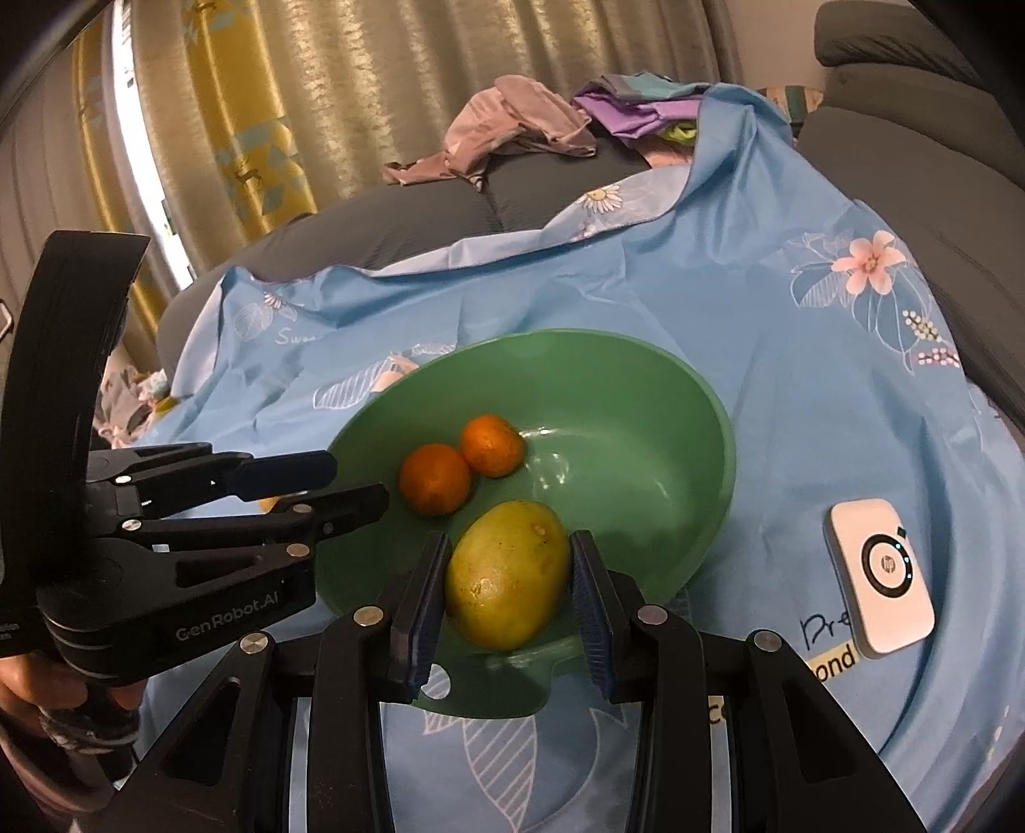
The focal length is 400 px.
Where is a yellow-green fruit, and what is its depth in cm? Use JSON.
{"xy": [507, 577], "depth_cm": 9.5}
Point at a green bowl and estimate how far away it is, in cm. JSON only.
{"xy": [628, 435], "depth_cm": 23.9}
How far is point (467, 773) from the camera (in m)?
0.127
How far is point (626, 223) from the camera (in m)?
0.489
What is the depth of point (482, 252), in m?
0.548
